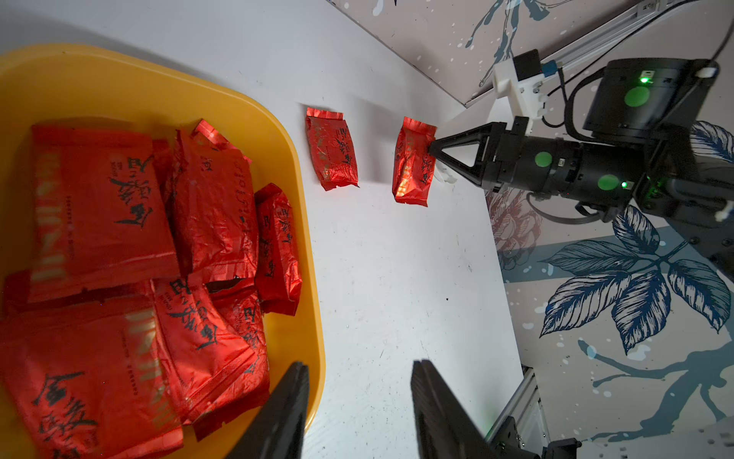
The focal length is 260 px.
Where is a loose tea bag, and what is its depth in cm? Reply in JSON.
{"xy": [332, 152], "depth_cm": 31.5}
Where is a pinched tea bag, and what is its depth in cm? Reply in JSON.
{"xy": [412, 166], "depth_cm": 33.1}
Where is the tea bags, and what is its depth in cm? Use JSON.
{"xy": [118, 223], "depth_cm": 14.1}
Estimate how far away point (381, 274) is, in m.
0.364
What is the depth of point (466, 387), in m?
0.459
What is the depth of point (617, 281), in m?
0.593
